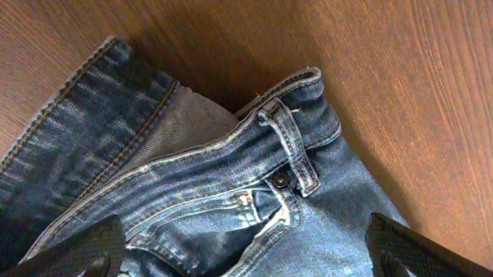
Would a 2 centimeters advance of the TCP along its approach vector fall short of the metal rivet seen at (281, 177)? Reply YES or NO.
YES
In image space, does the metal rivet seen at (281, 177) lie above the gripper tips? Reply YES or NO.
YES
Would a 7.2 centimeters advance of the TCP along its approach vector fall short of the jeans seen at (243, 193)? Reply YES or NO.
NO
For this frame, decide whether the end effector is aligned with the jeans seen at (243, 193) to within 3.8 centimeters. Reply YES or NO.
YES
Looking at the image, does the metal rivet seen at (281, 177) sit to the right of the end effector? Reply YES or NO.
YES
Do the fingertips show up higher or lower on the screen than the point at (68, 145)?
lower
